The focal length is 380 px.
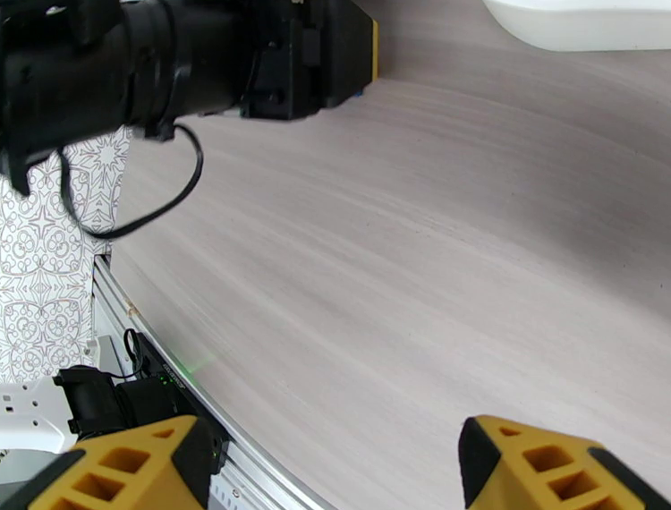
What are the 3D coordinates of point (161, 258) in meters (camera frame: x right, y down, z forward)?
(-0.191, 0.004, 0.382)

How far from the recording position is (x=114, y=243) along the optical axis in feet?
1.57

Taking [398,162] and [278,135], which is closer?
[398,162]

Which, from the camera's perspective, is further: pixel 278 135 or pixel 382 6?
pixel 278 135

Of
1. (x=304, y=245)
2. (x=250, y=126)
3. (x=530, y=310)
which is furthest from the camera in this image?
(x=250, y=126)

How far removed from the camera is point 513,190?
172 millimetres

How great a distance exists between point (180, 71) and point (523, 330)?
0.19 meters

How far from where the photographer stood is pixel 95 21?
0.08m

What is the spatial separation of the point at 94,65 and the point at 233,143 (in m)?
0.21

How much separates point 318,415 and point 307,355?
0.149ft

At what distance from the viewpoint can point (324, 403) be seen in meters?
0.25

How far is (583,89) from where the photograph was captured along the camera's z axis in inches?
5.63

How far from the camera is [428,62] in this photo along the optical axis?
0.20 metres

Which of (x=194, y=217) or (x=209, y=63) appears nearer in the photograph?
(x=209, y=63)

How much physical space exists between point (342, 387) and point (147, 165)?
1.133 ft

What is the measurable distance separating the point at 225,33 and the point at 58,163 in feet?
1.60

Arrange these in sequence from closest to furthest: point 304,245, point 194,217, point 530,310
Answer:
point 530,310 < point 304,245 < point 194,217

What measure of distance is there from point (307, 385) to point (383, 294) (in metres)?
0.09

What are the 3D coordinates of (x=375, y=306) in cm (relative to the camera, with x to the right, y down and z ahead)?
(2.4, 3.1, 22.4)

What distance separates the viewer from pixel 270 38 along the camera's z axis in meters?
0.13

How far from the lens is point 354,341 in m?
0.23

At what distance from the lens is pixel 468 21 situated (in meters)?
0.18

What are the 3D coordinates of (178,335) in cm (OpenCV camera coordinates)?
(-16.5, 8.5, 36.6)
